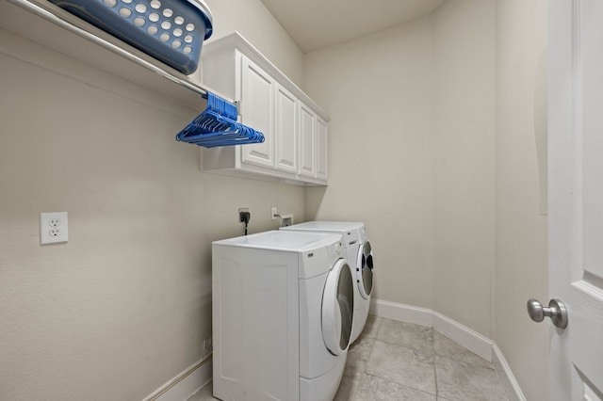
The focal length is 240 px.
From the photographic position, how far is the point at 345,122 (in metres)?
2.75

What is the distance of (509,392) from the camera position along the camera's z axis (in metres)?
1.44

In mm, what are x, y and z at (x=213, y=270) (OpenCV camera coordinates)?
(-547, 436, 1477)

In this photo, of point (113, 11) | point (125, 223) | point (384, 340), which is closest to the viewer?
point (113, 11)

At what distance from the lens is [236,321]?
4.51ft

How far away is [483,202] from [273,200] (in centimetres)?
180

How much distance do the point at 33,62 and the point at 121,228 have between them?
720 mm

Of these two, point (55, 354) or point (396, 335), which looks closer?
point (55, 354)

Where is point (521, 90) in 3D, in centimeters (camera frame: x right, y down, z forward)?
(127, -63, 137)

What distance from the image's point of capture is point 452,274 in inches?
83.9

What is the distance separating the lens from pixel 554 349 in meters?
0.61

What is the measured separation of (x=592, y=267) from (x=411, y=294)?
7.10ft

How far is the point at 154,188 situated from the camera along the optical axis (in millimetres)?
1324

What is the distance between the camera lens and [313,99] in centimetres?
294

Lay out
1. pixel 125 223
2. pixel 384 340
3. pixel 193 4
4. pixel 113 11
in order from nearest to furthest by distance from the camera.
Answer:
pixel 113 11
pixel 193 4
pixel 125 223
pixel 384 340

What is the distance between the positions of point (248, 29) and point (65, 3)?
1547 mm

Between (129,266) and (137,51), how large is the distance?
977 millimetres

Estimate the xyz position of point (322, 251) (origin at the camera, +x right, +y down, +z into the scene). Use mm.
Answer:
(118, 286, 1327)

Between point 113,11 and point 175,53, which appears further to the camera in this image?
point 175,53

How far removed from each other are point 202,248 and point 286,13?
233cm

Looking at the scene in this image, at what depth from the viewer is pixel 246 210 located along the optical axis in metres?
2.00

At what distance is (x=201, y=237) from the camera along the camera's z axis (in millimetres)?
1593
